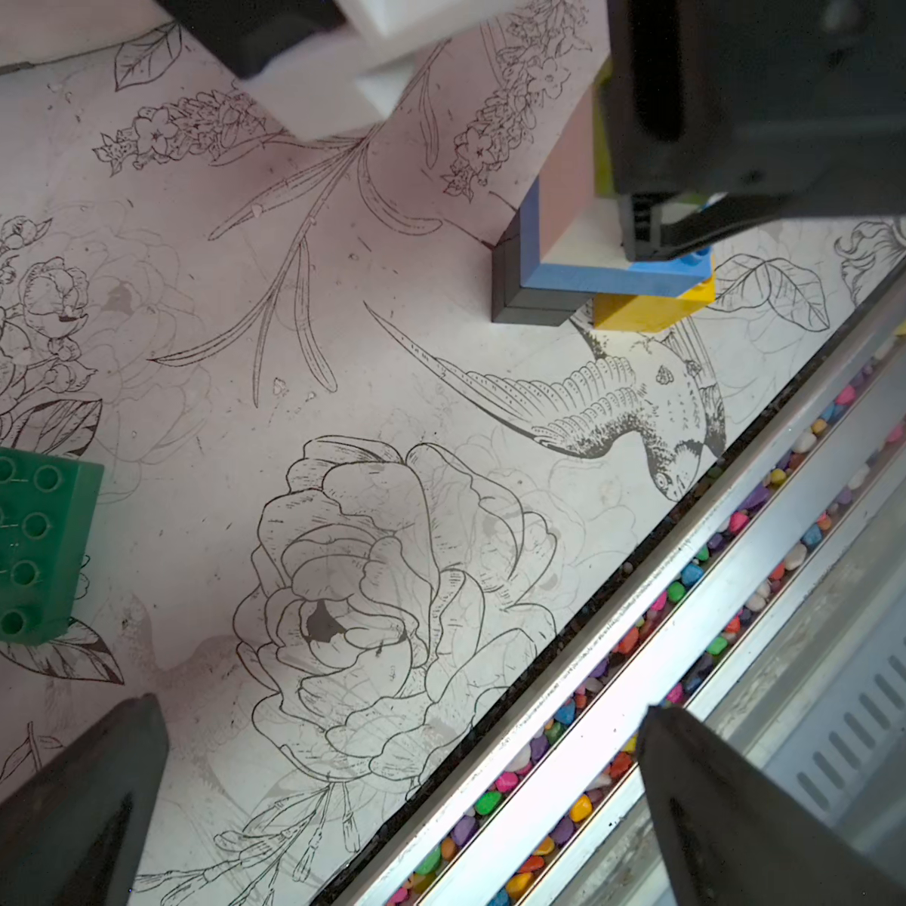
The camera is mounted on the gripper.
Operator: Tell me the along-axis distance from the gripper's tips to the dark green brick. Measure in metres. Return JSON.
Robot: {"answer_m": 0.09}
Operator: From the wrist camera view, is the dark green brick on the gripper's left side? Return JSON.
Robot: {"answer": true}
